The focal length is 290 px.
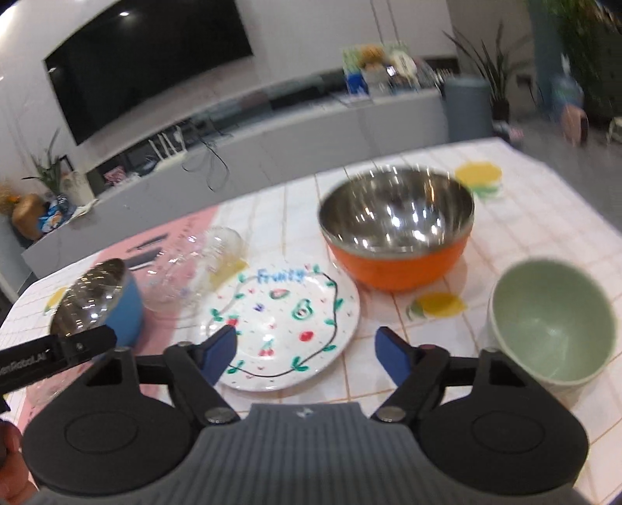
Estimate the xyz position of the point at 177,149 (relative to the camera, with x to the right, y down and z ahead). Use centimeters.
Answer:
(-70.1, -63.0, 142.8)

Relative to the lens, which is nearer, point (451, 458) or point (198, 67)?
point (451, 458)

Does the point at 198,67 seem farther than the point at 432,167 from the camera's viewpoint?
Yes

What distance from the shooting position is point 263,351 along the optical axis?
22.7 centimetres

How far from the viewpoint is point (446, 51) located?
4.007ft

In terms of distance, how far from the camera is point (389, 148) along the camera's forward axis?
4.454ft

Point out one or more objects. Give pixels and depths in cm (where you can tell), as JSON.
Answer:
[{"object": "Fruity plate", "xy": [284, 319], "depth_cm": 24.8}, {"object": "green ceramic bowl", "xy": [552, 330]}, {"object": "orange bowl", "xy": [397, 241], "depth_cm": 23.5}, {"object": "blue bowl", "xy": [105, 307]}]

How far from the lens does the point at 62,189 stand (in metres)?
1.43

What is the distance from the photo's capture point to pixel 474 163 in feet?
1.20

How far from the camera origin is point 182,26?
3.240 feet

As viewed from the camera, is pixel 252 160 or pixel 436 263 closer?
pixel 436 263

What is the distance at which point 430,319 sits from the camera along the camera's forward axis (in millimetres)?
205

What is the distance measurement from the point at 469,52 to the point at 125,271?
190.6 centimetres

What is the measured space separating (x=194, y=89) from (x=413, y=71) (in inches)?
46.19

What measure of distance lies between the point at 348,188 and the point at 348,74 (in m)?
1.43

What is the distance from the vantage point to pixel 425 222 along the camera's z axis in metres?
0.23

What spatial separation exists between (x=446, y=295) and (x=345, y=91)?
61.41 inches

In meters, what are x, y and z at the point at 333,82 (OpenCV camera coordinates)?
(0.159, -0.989, 1.376)
